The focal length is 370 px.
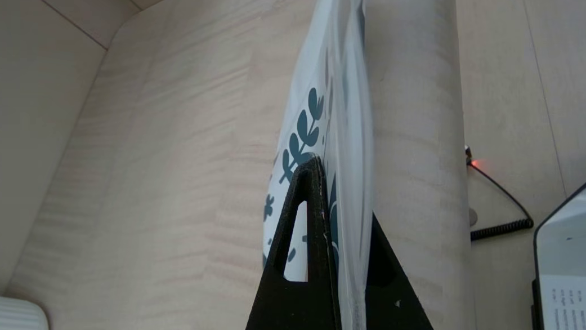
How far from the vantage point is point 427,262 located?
0.160 metres

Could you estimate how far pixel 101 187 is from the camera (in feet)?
1.011

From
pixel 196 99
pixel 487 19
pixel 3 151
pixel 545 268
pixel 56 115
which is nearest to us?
pixel 196 99

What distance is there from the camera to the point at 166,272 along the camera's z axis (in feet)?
0.737

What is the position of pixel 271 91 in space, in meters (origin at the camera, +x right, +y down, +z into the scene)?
(-0.014, -0.049, 0.251)

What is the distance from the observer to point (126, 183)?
292 millimetres

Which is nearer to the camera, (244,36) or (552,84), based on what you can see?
(244,36)

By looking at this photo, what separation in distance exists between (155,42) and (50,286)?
0.804ft

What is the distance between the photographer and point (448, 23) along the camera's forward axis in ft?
0.777

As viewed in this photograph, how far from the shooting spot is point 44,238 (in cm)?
31.9

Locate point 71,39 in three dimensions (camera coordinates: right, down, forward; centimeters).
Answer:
(-24.0, -13.6, 40.2)

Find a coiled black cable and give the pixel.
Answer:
[502,227]

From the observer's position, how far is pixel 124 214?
274 millimetres

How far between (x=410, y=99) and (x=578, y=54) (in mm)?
984

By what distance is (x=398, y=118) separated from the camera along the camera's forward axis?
0.193m

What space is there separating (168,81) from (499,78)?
929 mm

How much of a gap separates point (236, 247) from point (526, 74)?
100.7 cm

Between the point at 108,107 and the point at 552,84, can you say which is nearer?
the point at 108,107
